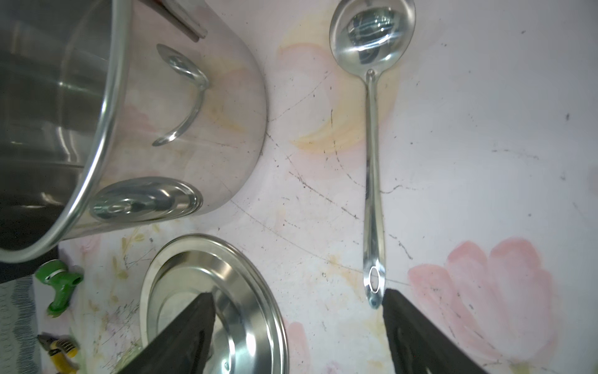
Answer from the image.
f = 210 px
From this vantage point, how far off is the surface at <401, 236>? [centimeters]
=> About 20.9 cm.
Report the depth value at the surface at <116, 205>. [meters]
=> About 0.140 m.
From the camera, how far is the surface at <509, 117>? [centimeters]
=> About 17.8 cm.
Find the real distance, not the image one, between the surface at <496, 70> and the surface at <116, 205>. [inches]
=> About 12.4 in.
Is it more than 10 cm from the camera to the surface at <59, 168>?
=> Yes.
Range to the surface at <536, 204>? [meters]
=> About 0.172 m.
